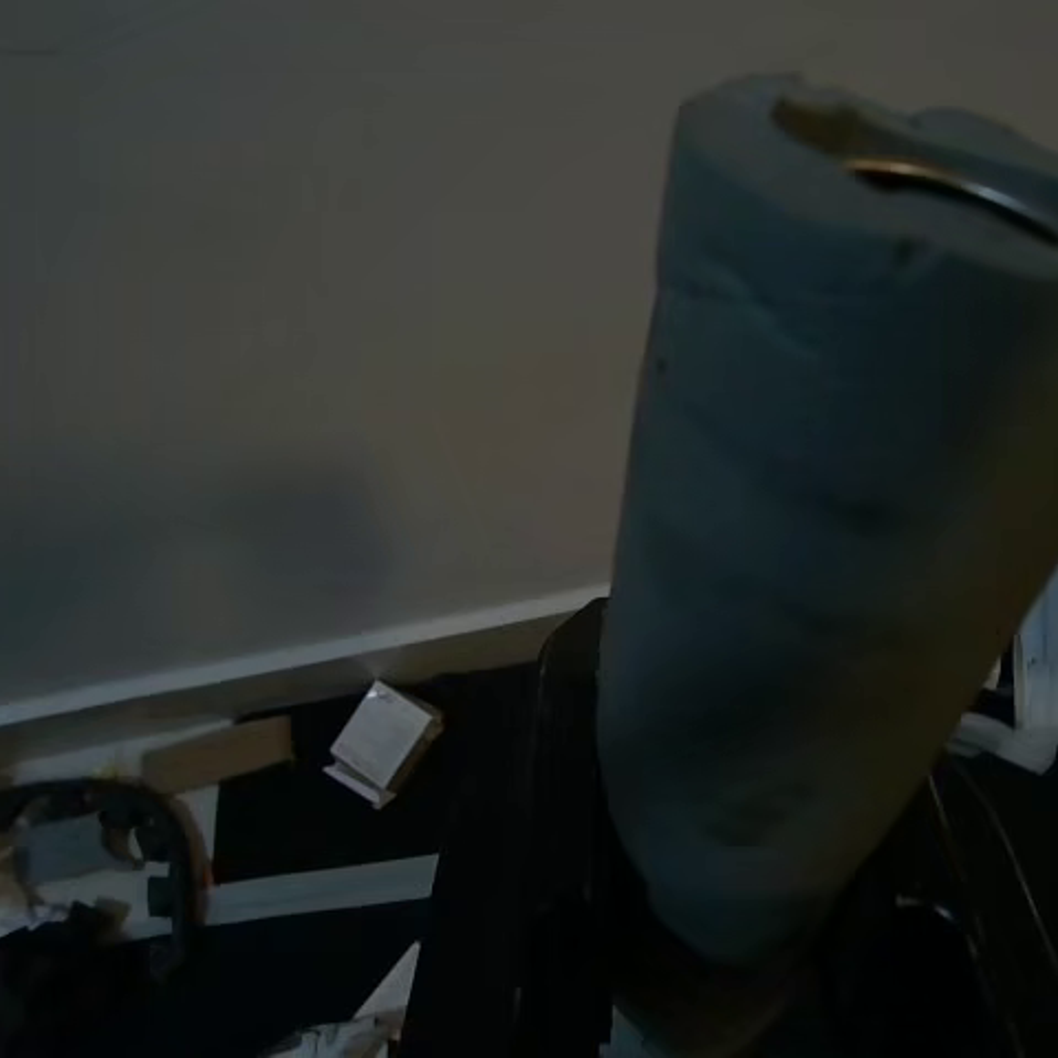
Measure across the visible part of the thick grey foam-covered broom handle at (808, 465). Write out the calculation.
Physical size ≈ 5.7 cm
Opposite edges: (618, 822), (992, 123)
Size in pixels = √((992 - 618)² + (822 - 123)²) = 793 px
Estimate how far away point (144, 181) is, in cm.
29.7
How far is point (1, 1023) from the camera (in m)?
0.616
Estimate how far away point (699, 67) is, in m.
0.288
